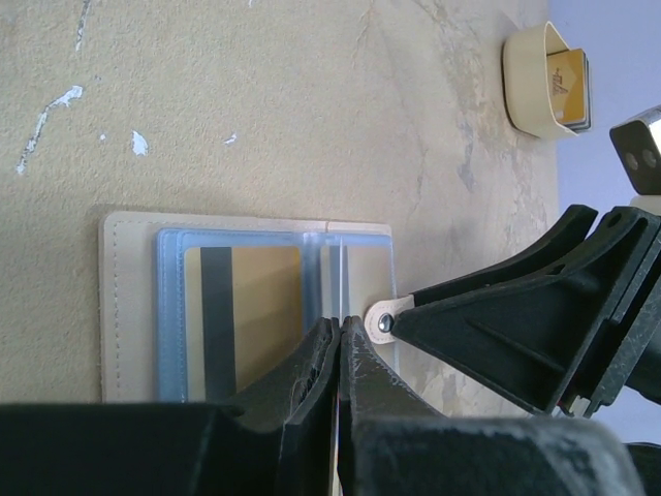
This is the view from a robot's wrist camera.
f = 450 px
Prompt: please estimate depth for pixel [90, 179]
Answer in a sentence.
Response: Looking through the camera, pixel [90, 179] is about 13.2 centimetres away.

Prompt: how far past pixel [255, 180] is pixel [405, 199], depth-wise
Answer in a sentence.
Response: Relative to the camera, pixel [405, 199] is deeper than pixel [255, 180] by 9.2 centimetres.

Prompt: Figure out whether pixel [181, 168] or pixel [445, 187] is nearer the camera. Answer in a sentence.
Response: From the camera's viewpoint, the closer of pixel [445, 187] and pixel [181, 168] is pixel [181, 168].

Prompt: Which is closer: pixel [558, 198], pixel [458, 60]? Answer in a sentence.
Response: Between pixel [558, 198] and pixel [458, 60], the lens is nearest to pixel [458, 60].

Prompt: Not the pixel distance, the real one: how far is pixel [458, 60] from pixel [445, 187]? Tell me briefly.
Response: Straight-line distance, pixel [458, 60] to pixel [445, 187]: 10.9 centimetres.

